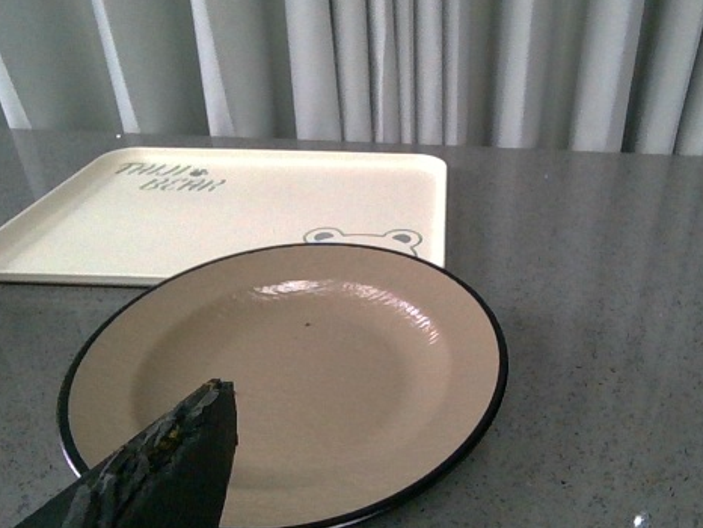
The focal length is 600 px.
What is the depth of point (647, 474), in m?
0.303
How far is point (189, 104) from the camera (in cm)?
74.1
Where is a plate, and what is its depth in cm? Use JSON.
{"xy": [299, 377], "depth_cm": 33.1}
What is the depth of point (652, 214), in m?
0.567
